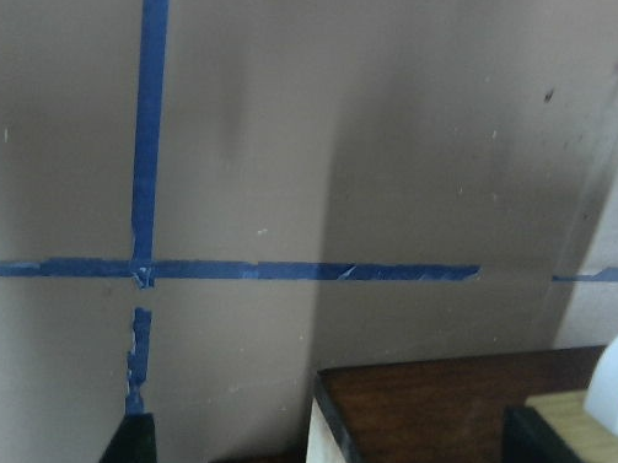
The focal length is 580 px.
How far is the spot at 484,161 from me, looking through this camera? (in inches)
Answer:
approximately 12.0 inches
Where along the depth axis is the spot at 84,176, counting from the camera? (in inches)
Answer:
approximately 9.8 inches
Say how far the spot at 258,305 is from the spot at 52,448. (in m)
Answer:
approximately 0.134 meters
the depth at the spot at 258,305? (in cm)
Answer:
approximately 30.2 centimeters
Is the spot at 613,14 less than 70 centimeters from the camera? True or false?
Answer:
true
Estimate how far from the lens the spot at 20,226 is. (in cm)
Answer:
approximately 25.0 centimeters
